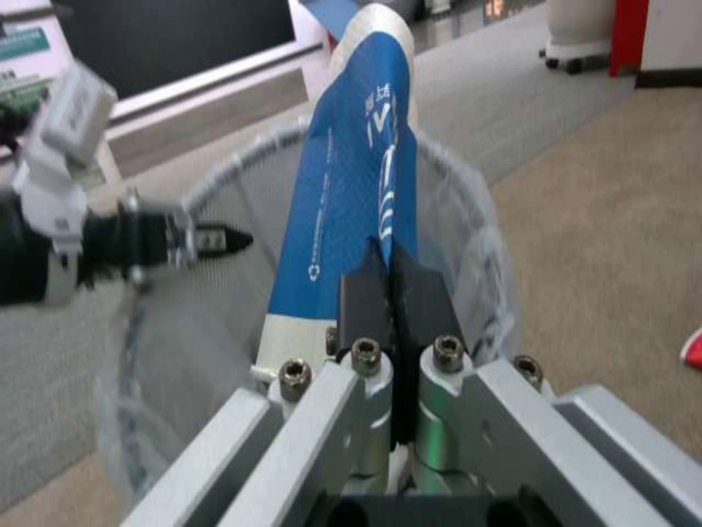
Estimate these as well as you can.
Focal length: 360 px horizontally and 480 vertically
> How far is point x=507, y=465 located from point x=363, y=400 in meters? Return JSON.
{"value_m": 0.031}
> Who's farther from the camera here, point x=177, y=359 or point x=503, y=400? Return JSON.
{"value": "point x=177, y=359"}
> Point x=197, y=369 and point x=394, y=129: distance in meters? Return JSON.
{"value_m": 0.197}
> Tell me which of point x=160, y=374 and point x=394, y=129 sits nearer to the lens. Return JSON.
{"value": "point x=394, y=129"}
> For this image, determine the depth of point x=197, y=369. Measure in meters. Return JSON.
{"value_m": 0.253}
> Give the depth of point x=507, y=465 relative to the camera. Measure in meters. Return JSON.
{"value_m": 0.069}
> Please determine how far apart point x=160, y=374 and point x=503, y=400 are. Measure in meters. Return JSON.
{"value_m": 0.222}
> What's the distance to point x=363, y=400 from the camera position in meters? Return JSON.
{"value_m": 0.082}
